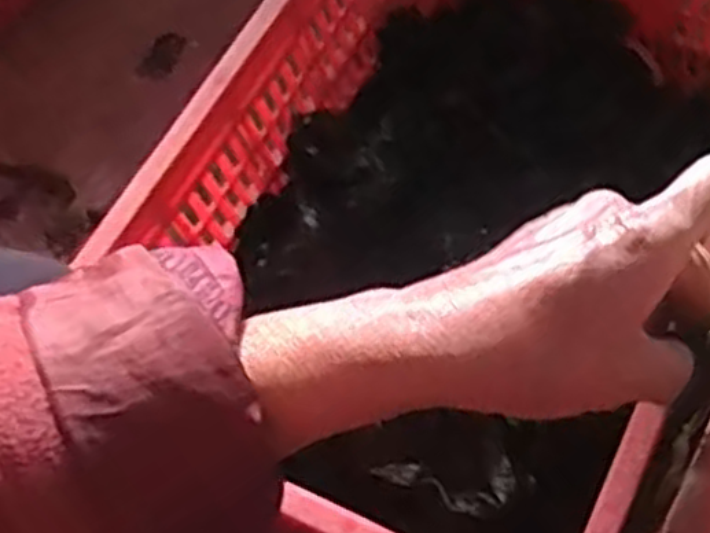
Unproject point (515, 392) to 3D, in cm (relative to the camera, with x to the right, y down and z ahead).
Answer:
(5.3, 4.1, 31.4)

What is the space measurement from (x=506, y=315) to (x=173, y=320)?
0.101 meters

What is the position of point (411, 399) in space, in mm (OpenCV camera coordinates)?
(19, 43, 313)

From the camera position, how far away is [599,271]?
1.001 feet

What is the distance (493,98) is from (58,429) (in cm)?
56.6

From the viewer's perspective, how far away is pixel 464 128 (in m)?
0.792

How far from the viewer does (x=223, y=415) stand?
299mm

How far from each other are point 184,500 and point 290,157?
0.462 meters

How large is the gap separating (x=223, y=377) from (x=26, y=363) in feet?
0.189

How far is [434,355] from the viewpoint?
30.4 centimetres

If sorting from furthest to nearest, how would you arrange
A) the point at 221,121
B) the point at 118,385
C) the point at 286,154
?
the point at 286,154
the point at 221,121
the point at 118,385

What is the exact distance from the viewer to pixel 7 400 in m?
0.299

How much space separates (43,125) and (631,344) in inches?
36.82

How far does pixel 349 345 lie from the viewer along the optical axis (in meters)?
0.304

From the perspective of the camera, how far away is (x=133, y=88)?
1.112 metres

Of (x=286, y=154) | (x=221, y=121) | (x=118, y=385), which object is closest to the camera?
(x=118, y=385)

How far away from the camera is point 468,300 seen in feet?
1.039

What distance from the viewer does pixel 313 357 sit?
30.5cm

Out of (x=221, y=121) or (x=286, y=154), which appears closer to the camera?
(x=221, y=121)

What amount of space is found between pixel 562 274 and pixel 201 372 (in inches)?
4.52

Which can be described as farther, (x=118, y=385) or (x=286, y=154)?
(x=286, y=154)

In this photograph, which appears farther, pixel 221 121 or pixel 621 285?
pixel 221 121

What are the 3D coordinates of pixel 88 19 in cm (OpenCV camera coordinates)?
(-26.8, -25.5, 107.7)
